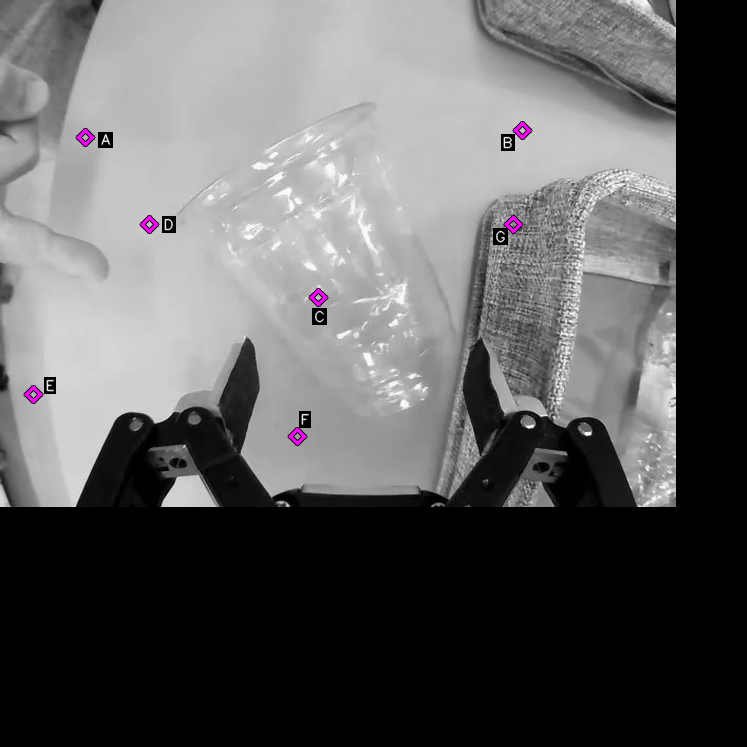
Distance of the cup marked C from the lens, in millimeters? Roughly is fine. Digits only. 191
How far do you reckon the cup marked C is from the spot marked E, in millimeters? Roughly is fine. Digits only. 219
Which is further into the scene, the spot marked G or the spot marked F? spot marked F
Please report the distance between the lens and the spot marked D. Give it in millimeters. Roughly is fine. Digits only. 191
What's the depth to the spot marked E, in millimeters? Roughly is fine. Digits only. 193
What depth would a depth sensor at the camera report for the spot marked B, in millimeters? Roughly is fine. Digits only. 191
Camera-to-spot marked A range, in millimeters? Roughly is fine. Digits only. 189
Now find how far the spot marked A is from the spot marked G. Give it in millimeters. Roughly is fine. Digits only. 243
